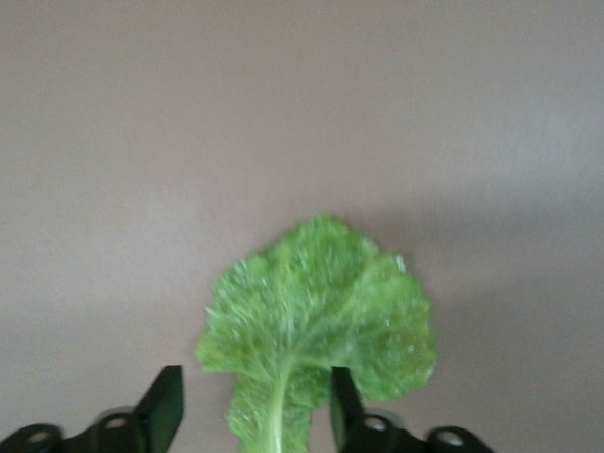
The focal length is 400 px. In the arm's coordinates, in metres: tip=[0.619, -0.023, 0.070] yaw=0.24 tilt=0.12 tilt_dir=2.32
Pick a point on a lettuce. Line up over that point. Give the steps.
Lettuce: pixel (312, 342)
Going straight down, the gripper lands at: (268, 360)
Gap right in the picture ≈ 0.024 m
Gap up in the picture ≈ 0.011 m
Picture right, in the arm's axes = (cos(yaw), sin(yaw)) = (cos(0.24), sin(0.24)) = (0.971, 0.238)
Picture up, in the arm's axes = (-sin(yaw), cos(yaw)) = (-0.238, 0.971)
Move = gap right × picture right + gap up × picture up = 0.024 × (0.971, 0.238) + 0.011 × (-0.238, 0.971) = (0.021, 0.016) m
New position = tip + move = (0.619, -0.023) + (0.021, 0.016) = (0.640, -0.007) m
Length of the move = √(0.021² + 0.016²) = 0.026 m
Lined up before the move (within 0.02 m)? 0.026 ≥ 0.02, so no
